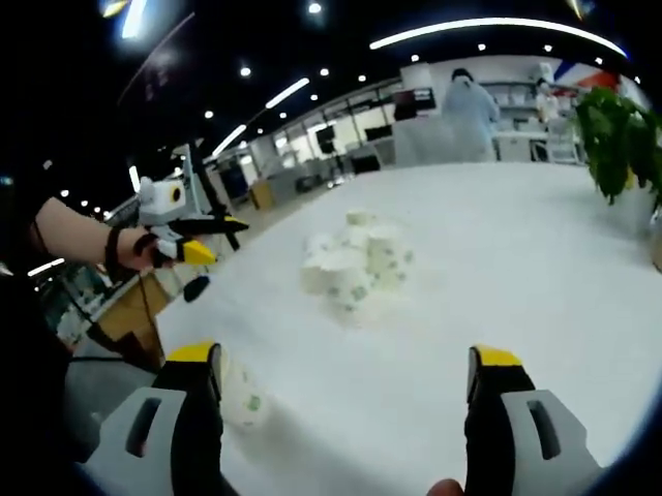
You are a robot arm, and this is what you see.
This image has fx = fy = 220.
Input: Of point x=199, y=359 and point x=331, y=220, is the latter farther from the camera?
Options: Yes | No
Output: Yes
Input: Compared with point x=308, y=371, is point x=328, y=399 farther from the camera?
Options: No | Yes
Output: No
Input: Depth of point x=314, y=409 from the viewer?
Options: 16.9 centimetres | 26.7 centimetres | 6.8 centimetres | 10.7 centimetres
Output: 16.9 centimetres
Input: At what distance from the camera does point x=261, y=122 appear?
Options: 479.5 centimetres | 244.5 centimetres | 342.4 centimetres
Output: 479.5 centimetres
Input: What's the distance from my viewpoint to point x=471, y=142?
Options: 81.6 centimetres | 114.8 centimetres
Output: 81.6 centimetres
